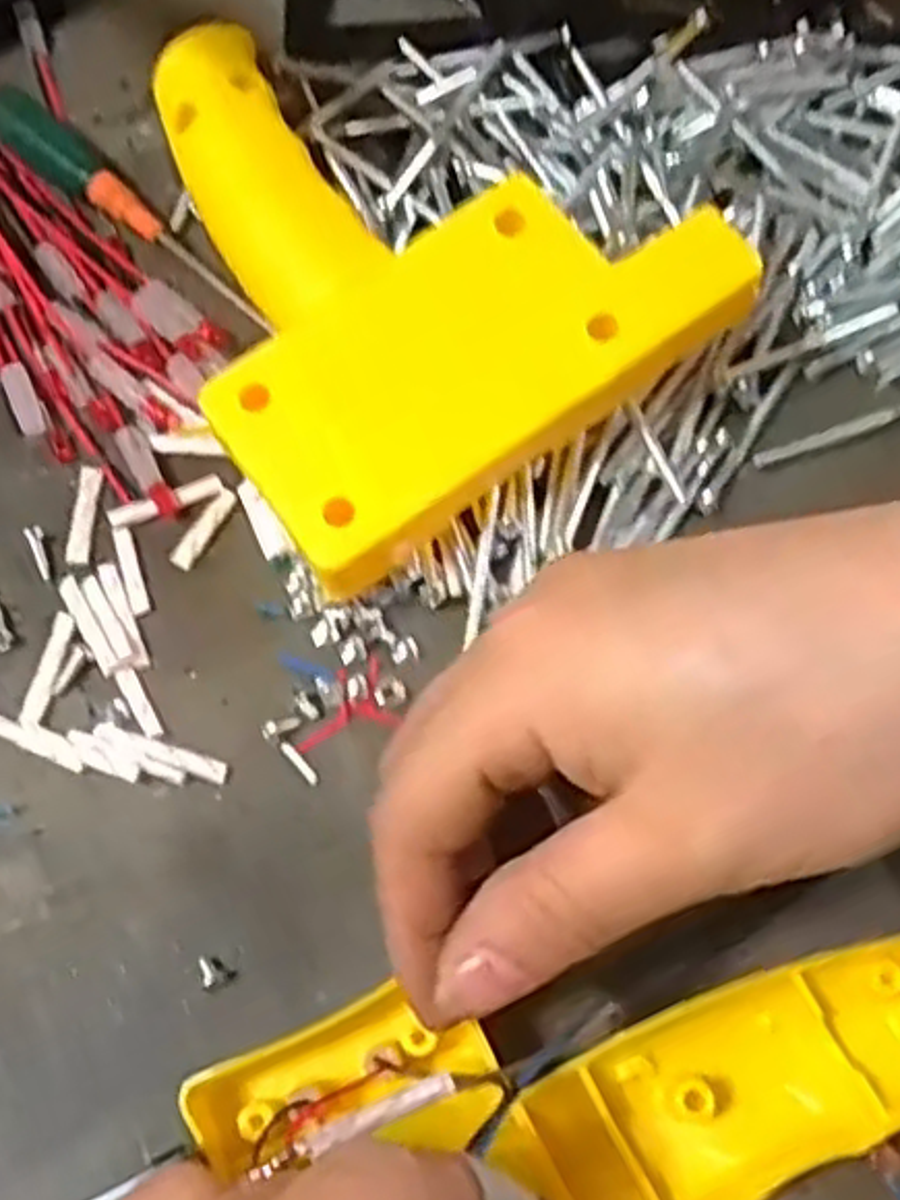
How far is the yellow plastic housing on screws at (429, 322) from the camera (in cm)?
30.1
